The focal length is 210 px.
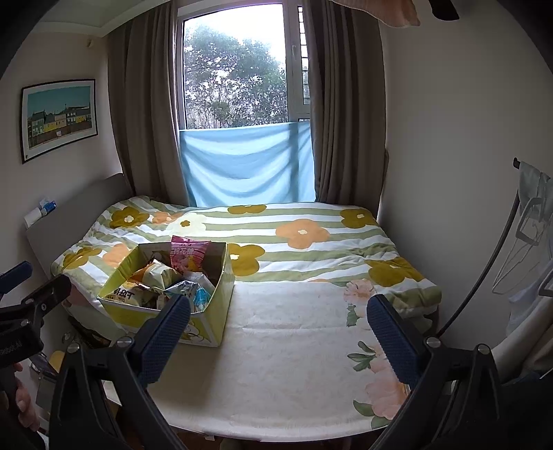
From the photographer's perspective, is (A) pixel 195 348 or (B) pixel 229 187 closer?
(A) pixel 195 348

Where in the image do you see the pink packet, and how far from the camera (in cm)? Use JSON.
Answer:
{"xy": [189, 256], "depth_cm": 52.3}

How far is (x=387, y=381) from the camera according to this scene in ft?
1.039

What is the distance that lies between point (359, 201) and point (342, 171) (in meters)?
0.295

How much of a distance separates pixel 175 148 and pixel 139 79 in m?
0.789

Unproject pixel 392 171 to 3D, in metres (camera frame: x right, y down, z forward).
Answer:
(0.880, -0.490, 1.408)

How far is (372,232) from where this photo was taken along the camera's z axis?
45.75 inches

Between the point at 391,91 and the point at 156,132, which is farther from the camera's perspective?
the point at 156,132

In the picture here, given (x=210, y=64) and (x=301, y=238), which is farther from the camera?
(x=210, y=64)

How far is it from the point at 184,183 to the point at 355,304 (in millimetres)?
1708

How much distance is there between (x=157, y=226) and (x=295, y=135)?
50.16 inches

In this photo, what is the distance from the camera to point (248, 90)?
1.496m

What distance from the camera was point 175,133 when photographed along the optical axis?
4.750 feet

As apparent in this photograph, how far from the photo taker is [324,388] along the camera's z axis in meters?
0.332

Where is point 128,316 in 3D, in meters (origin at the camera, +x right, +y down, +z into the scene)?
(-0.337, 0.182, 0.369)

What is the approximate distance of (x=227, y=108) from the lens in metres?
1.554

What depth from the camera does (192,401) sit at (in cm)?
29.9

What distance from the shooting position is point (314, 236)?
117.9 cm
